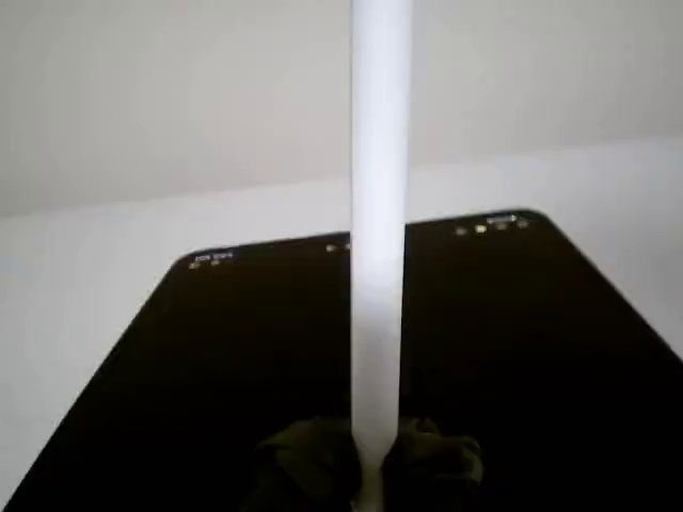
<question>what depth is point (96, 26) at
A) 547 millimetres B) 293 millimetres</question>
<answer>B) 293 millimetres</answer>
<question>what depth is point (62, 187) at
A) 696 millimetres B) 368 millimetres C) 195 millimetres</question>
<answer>B) 368 millimetres</answer>
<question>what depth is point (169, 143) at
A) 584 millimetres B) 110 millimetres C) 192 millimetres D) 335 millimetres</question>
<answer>D) 335 millimetres</answer>
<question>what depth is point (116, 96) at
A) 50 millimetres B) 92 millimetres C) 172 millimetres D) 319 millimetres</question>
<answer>D) 319 millimetres</answer>
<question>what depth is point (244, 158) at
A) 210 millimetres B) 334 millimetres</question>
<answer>B) 334 millimetres</answer>
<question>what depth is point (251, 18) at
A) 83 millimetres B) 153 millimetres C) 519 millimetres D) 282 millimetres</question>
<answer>D) 282 millimetres</answer>
